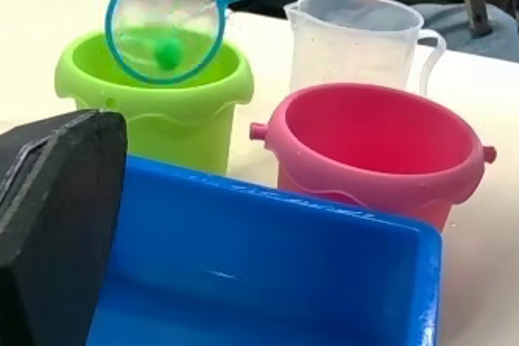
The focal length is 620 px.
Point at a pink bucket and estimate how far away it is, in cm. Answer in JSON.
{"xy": [371, 147], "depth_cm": 36.9}
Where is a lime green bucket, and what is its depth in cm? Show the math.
Position in the image: (178, 123)
Endpoints: (56, 67), (232, 111)
Span in pixels = √((232 − 56)² + (111 − 67)²) = 181 px
Real span ≈ 9.9 cm
Distance = focal length × real span / span in pixels = 620 × 9.9 / 181 = 33.9 cm
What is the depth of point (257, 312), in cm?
30.4
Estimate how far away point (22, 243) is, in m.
0.061
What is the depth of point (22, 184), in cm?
6.7
